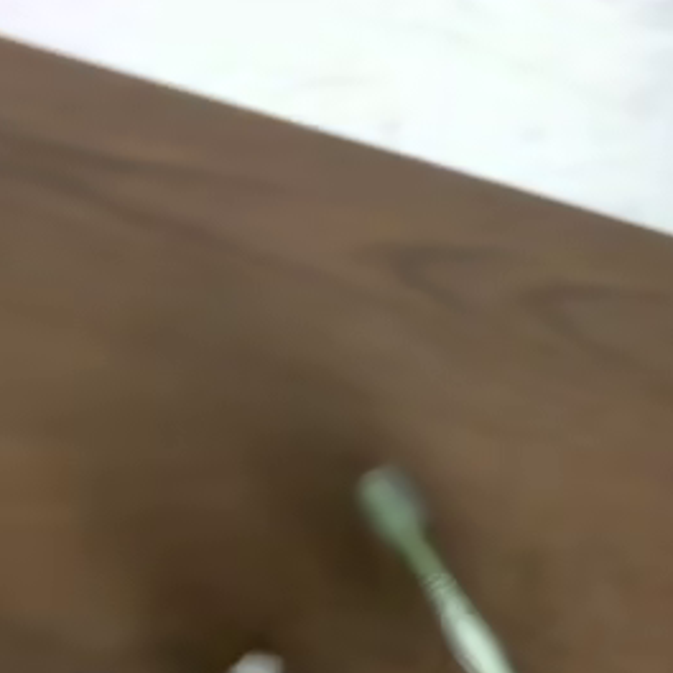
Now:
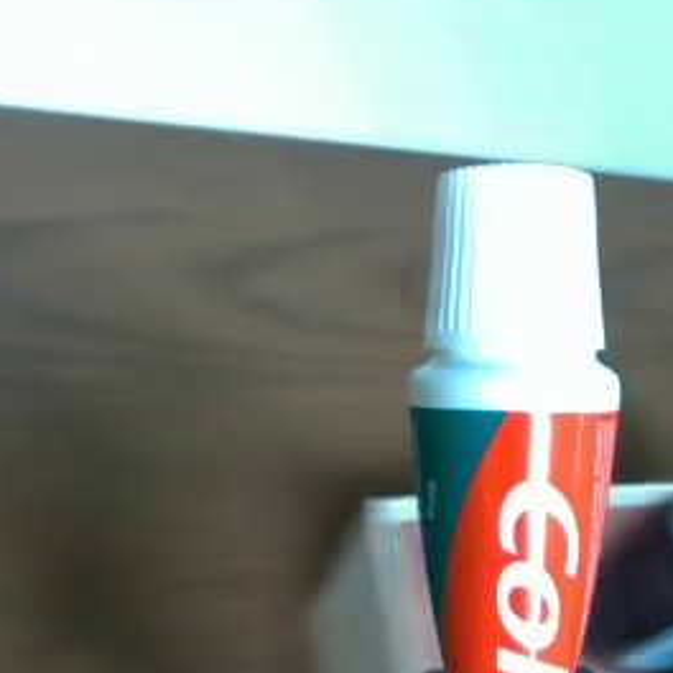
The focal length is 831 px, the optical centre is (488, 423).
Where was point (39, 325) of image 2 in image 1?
[596, 354]
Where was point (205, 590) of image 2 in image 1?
out of view
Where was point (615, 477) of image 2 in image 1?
out of view
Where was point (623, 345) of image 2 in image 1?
out of view
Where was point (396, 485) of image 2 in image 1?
out of view
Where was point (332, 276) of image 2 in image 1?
out of view
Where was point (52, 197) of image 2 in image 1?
[608, 274]
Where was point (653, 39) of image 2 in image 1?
out of view
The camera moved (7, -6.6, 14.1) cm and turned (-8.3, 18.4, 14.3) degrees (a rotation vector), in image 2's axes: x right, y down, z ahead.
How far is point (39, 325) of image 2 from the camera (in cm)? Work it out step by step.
Same point in image 1: (596, 354)
Lens distortion: small
With the camera's turn undone = (596, 354) rotated by (8.3, -18.4, -14.3) degrees = (291, 237)
Shift in x = 291 - 39 = 252 px
Pixels from centre = 291 - 488 = -197 px
Depth = (focal length * move right - pixels from centre * move ahead) / shift = (831 * 7 - (-197) * 14.1) / 252 = (5817 - (-2777.7)) / 252 = 8594.7 / 252 = 34.1 cm
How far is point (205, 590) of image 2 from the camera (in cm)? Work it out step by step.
Same point in image 1: out of view, so can't triangulate
Depth by eye ≈ 30.4 cm
